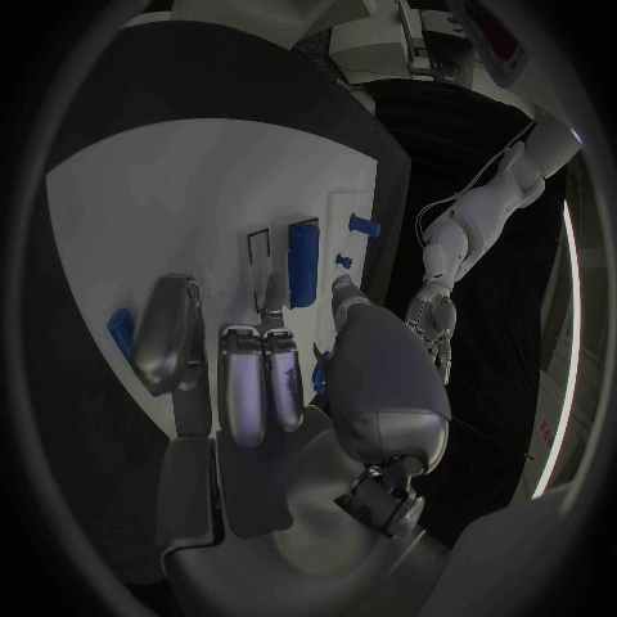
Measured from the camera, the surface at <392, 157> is 32.2 centimeters away.
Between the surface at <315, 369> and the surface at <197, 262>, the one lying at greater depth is the surface at <315, 369>.
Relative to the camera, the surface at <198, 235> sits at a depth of 9.7 centimeters.
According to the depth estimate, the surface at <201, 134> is 7.4 centimeters from the camera.
